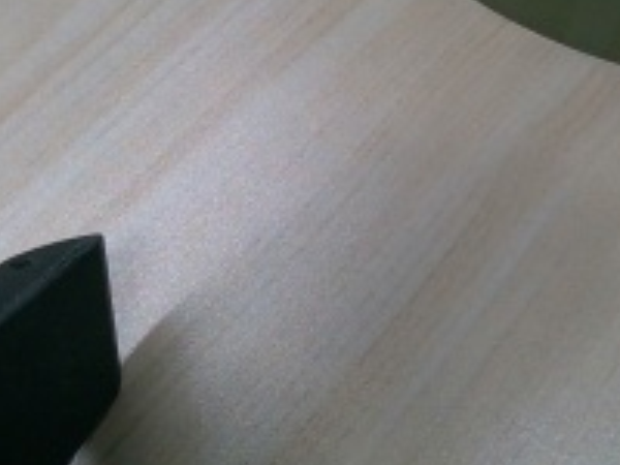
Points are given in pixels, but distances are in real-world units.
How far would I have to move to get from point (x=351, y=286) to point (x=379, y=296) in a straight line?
0.5 cm
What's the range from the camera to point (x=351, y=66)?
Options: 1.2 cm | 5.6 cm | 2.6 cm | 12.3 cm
12.3 cm
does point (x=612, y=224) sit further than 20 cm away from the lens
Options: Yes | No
No
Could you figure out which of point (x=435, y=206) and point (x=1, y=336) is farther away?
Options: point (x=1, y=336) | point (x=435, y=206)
point (x=435, y=206)
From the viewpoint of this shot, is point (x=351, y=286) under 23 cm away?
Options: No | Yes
Yes
